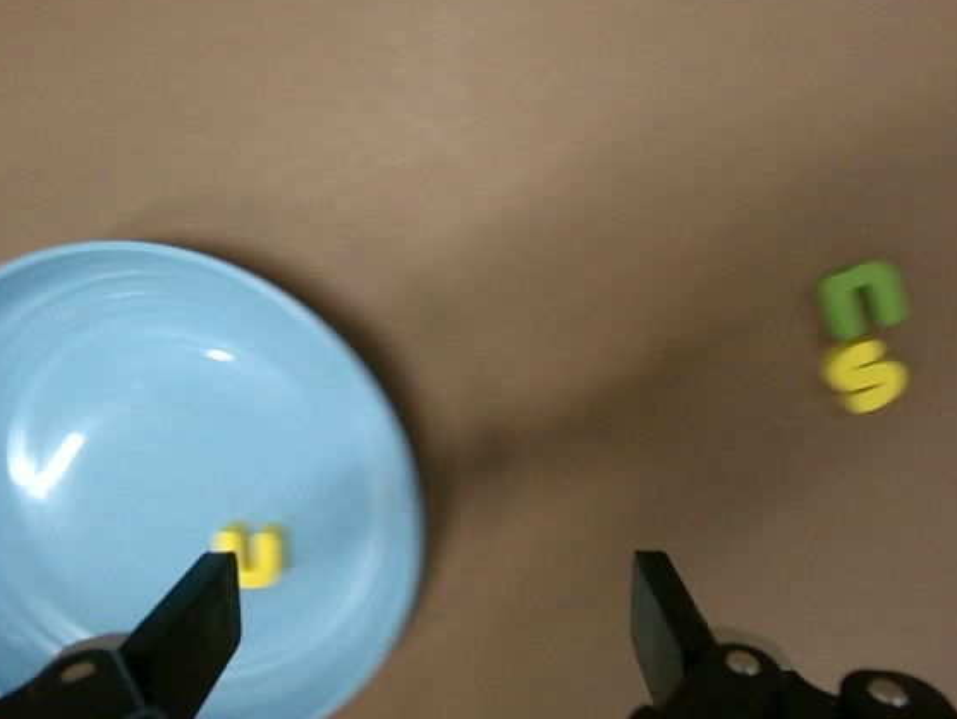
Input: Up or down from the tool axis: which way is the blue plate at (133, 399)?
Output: The gripper should go up.
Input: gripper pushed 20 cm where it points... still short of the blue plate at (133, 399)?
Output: No
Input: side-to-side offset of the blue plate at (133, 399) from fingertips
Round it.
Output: 0.12 m left, roughly.
